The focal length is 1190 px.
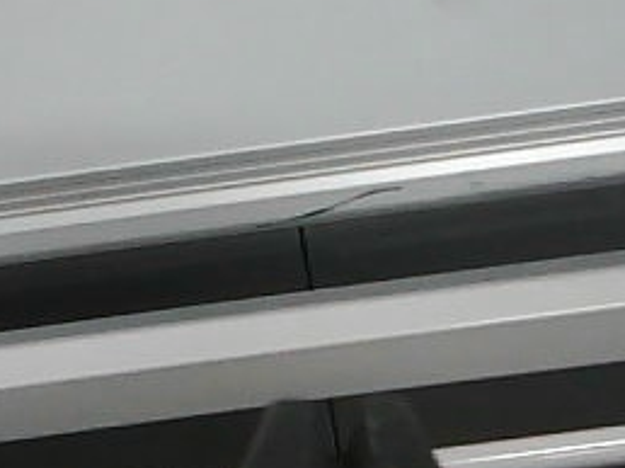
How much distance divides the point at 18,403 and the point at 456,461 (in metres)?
0.115

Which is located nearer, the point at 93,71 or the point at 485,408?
the point at 93,71

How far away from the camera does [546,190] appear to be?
26.4 centimetres

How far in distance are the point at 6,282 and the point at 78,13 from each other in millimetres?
72

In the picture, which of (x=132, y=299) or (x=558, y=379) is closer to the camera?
(x=132, y=299)

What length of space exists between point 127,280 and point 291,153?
0.053 metres

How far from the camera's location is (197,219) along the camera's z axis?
259 mm

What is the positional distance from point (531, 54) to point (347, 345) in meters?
0.085

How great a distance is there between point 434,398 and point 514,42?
110mm

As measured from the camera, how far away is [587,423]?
1.059 feet

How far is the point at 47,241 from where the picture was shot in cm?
26.0

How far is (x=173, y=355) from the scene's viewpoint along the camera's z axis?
287 millimetres

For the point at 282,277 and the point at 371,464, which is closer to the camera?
the point at 371,464

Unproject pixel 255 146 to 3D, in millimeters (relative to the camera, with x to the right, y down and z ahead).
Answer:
(-12, -19, 253)

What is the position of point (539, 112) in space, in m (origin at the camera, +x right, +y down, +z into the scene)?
(0.048, -0.026, 0.251)

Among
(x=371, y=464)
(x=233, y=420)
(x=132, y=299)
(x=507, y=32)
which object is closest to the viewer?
(x=371, y=464)

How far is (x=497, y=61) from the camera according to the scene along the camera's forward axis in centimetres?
24.2

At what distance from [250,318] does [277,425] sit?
0.184 m

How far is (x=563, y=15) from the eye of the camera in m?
0.235

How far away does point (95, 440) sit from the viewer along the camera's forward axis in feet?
1.019

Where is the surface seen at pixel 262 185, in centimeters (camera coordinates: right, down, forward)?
(-1.1, -1.0, 25.7)

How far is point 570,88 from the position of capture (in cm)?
24.8

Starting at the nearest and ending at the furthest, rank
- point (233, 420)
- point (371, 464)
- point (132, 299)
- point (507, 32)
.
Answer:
point (371, 464) < point (507, 32) < point (132, 299) < point (233, 420)
